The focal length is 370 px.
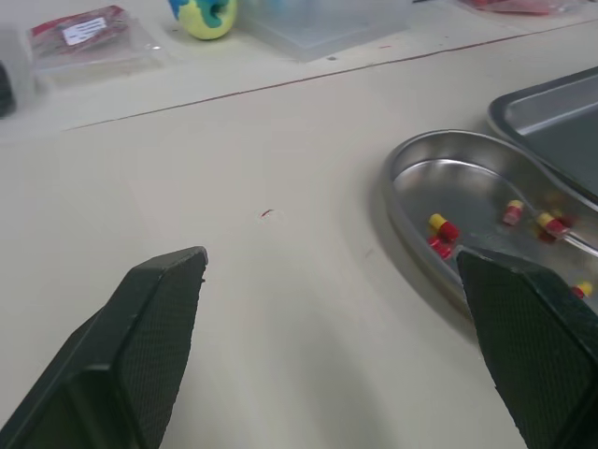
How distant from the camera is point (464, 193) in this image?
0.235 metres

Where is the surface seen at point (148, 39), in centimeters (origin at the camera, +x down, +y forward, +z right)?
(-18.8, 36.7, -15.5)

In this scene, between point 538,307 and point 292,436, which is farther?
point 292,436

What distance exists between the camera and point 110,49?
13.13 inches

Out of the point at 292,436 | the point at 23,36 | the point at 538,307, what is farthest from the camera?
the point at 23,36

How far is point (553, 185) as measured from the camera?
0.728ft

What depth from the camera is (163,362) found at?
0.071m

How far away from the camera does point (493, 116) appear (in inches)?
10.36

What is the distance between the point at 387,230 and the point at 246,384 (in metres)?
0.112

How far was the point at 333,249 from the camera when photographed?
198mm

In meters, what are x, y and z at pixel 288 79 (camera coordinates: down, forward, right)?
(-0.132, 0.330, -0.012)

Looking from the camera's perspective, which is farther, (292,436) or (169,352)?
(292,436)

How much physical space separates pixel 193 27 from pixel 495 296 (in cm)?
38.8

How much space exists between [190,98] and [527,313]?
11.53 inches

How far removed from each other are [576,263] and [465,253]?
0.499 feet

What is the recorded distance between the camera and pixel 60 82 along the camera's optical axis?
0.311 meters

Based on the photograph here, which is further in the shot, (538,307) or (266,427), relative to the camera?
(266,427)

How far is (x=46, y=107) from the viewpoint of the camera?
0.287m

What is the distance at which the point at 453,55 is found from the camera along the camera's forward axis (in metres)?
0.383

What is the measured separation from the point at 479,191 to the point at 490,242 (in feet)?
0.143

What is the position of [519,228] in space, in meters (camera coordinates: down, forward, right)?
(0.002, 0.217, 0.129)

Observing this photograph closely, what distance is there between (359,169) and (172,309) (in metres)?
0.187

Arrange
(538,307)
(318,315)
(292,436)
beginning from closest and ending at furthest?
(538,307) → (292,436) → (318,315)
